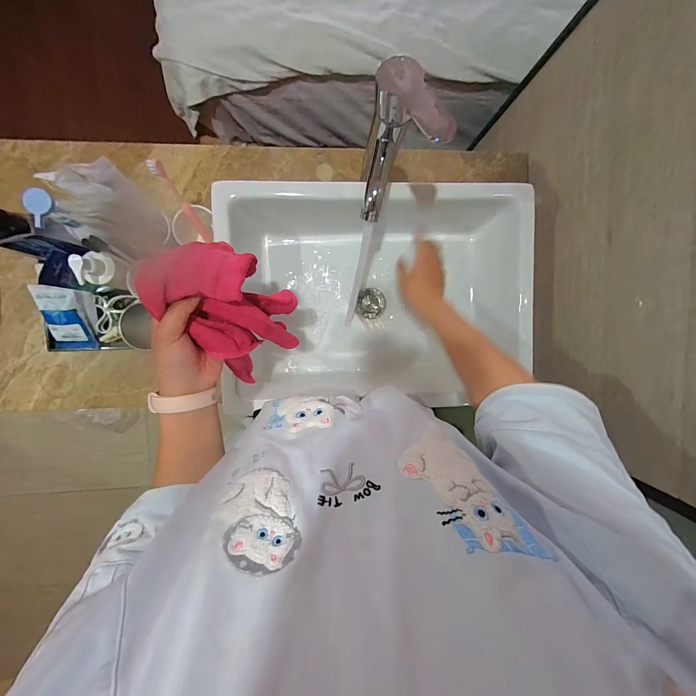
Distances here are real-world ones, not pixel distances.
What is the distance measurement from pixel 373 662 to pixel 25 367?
802 millimetres

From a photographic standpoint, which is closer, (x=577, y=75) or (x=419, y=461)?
(x=419, y=461)

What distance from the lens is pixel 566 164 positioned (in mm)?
540

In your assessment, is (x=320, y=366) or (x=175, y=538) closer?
(x=175, y=538)

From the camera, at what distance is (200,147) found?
0.585 meters

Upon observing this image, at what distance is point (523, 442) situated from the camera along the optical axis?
0.258 m

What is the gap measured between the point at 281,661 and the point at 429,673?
0.068 m

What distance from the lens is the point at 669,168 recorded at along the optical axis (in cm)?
38.2

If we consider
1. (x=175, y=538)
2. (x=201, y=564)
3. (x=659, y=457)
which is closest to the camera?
(x=201, y=564)

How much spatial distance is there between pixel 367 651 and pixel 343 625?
1.6cm

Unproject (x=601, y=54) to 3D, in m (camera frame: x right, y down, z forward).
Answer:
(0.389, -0.451, 0.468)

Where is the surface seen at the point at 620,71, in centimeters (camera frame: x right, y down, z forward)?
(39.3, -39.8, 43.9)

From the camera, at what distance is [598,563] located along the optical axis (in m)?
0.174

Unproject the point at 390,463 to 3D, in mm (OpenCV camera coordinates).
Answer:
(31, 85, 225)

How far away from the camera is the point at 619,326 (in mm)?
451

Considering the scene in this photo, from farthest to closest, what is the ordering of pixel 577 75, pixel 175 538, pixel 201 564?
pixel 577 75
pixel 175 538
pixel 201 564

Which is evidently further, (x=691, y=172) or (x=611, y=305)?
(x=611, y=305)

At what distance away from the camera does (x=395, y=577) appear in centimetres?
16.5

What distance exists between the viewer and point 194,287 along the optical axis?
0.268 metres

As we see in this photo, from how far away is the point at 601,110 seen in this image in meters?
0.472

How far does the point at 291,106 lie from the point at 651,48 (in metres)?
0.728

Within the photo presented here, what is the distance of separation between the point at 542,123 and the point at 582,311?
386 mm

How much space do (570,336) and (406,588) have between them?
1.807ft
